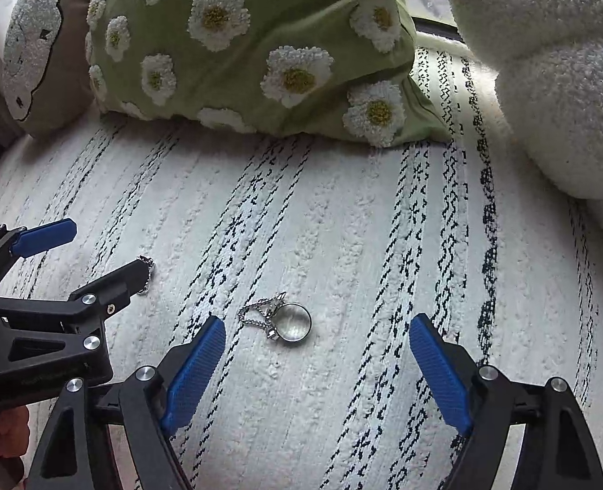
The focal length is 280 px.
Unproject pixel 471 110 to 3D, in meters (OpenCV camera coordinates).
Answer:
(0.152, -0.122, 0.193)

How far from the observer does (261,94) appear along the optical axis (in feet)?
0.506

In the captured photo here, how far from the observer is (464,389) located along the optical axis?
6.2 centimetres

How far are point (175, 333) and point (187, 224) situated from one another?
0.071 metres

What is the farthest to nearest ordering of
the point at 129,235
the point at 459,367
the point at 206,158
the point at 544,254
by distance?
the point at 206,158, the point at 129,235, the point at 544,254, the point at 459,367

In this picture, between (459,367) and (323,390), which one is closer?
(459,367)

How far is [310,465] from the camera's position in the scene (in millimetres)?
105

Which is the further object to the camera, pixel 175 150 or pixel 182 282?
pixel 175 150

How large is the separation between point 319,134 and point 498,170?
13.8 cm

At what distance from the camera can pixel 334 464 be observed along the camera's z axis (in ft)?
0.341

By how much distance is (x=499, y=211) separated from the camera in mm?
150

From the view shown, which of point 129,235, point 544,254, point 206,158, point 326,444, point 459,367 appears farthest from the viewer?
point 206,158

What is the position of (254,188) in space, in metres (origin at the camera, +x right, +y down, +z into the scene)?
(-0.031, -0.037, 0.179)

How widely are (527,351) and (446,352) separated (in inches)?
3.48

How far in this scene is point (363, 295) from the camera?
0.140 m

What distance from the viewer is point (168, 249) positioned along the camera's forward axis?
167 mm

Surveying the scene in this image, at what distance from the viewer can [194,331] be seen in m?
0.142

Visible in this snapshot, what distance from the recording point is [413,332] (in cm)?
11.0

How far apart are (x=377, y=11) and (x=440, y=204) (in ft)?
0.426

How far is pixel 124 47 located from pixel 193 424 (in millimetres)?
281

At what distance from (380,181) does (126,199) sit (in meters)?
0.198

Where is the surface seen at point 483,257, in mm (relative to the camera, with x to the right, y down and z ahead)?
(108, 8, 139)
